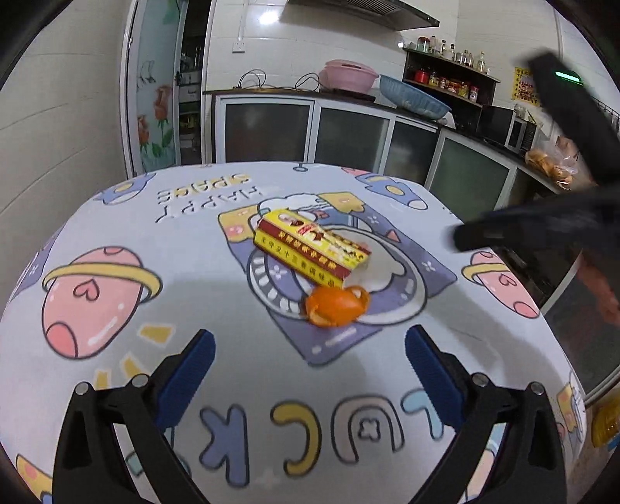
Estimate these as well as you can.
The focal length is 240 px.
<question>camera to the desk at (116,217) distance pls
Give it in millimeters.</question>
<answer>279 millimeters or so.</answer>
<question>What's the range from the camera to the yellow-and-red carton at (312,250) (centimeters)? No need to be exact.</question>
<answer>That's 23 centimeters.</answer>
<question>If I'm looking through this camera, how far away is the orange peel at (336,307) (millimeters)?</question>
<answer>About 195 millimeters from the camera.</answer>
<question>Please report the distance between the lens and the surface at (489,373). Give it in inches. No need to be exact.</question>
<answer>That's 7 inches.</answer>
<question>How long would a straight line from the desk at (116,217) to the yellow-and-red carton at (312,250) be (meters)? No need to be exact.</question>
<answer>roughly 0.32 meters</answer>
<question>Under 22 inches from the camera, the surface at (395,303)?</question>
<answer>Yes</answer>
